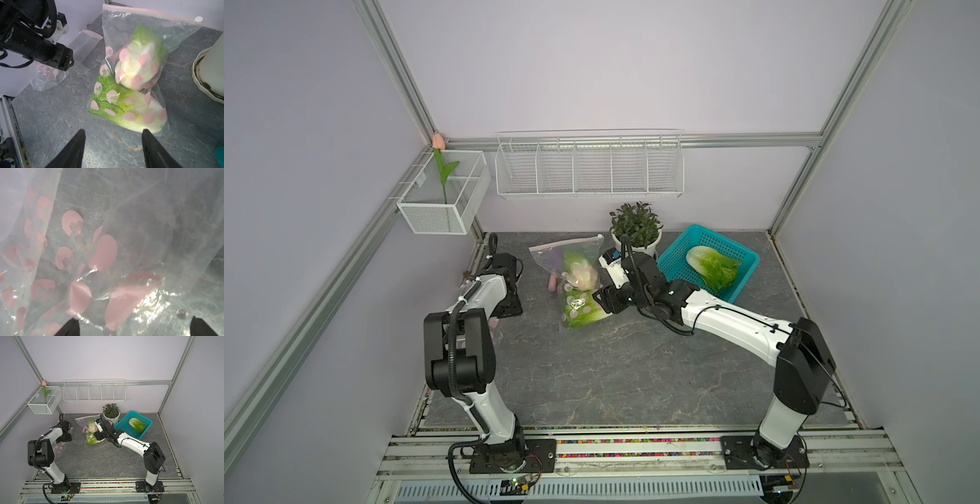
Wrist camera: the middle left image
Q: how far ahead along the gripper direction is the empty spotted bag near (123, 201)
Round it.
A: 0.08 metres from the fingertips.
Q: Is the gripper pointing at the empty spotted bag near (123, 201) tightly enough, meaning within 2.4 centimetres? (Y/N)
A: N
